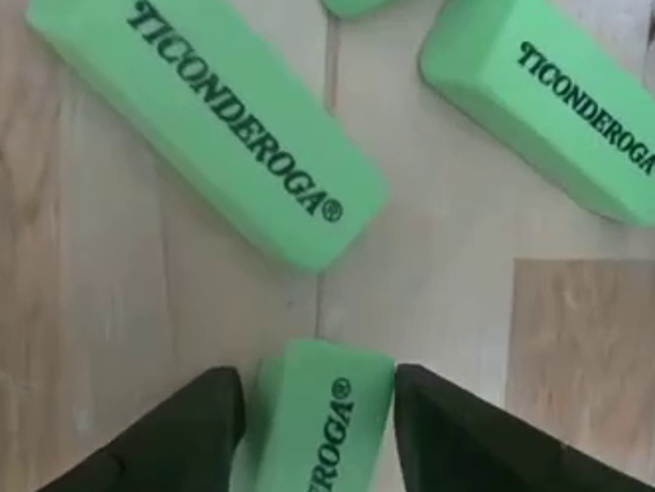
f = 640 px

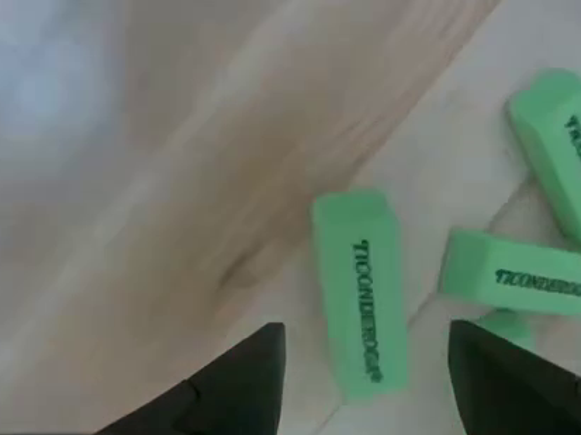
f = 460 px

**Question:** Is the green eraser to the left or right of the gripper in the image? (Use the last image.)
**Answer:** right

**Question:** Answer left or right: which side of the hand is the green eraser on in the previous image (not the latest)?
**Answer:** left

